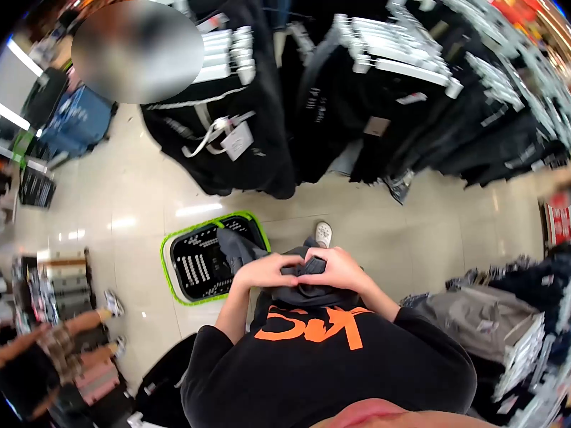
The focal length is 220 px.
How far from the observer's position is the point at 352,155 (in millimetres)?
1241

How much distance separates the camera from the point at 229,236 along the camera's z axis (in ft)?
3.021

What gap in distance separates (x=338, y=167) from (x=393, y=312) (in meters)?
1.178

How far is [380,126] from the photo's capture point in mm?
638

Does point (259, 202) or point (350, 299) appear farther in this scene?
point (259, 202)

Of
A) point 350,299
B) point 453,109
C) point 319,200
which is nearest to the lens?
point 350,299

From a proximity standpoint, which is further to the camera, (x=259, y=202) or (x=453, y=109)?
(x=259, y=202)

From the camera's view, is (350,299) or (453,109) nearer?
(350,299)

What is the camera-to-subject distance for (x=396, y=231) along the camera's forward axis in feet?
4.465

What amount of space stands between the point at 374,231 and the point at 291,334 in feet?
4.145

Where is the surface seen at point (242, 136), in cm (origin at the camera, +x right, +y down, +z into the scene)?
(-11.6, -20.9, 56.0)

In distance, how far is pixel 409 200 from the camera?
56.53 inches

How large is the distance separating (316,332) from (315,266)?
0.113 metres

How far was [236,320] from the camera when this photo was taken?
0.377 metres

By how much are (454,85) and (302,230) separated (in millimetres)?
1312

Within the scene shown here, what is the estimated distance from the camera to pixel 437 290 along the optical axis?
127.1 centimetres

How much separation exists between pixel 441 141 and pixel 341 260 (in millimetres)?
996

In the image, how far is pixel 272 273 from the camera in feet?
1.224

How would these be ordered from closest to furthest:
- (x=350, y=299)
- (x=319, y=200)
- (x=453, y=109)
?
(x=350, y=299)
(x=453, y=109)
(x=319, y=200)

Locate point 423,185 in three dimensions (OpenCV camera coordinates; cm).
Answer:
(103.0, -22.5, 140.3)

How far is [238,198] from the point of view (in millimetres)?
1517

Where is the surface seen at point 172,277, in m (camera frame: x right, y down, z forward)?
(-0.595, 0.323, 1.008)

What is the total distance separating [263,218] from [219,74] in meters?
1.255
